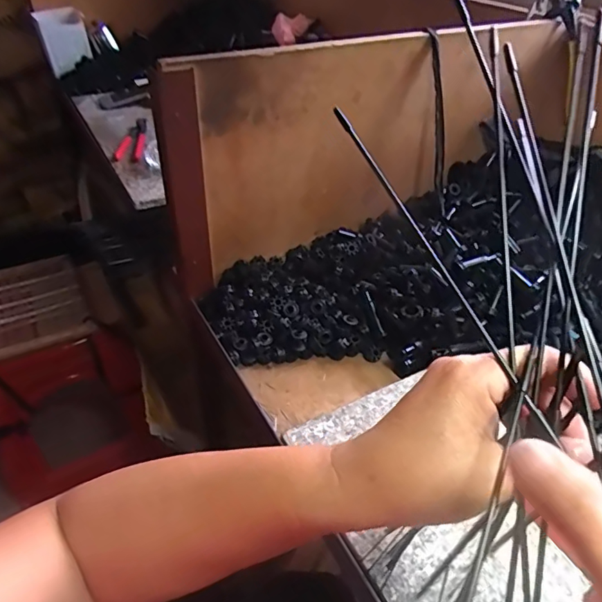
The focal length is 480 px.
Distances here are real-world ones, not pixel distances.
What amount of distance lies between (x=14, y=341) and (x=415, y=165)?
825 mm

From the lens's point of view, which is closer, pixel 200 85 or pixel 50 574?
pixel 50 574

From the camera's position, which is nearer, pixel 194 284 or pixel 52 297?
pixel 194 284

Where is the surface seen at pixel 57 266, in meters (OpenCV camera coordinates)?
(-0.602, -0.086, 1.168)

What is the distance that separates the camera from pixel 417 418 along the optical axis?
8.51 inches

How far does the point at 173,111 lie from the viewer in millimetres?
498

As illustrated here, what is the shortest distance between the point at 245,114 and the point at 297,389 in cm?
30.8

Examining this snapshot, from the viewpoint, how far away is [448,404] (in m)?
0.215

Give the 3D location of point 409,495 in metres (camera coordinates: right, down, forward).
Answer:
(0.048, 0.086, 0.211)

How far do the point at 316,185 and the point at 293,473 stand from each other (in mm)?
465

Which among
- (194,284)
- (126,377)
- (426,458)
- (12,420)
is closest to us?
(426,458)

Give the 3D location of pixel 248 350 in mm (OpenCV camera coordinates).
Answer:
(-63, 59, 570)

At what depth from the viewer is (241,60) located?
1.610 ft

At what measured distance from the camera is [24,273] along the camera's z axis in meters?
1.124

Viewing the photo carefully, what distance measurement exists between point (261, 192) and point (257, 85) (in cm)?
12.6

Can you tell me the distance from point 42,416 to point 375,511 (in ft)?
5.059

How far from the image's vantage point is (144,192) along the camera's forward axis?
884mm

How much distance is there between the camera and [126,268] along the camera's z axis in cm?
113.4

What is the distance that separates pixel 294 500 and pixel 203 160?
1.348 ft

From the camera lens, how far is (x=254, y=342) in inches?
22.51

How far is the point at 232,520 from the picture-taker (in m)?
0.242

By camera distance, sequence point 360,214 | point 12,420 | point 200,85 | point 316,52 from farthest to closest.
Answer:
point 12,420 > point 360,214 > point 316,52 > point 200,85

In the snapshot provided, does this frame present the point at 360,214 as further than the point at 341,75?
Yes
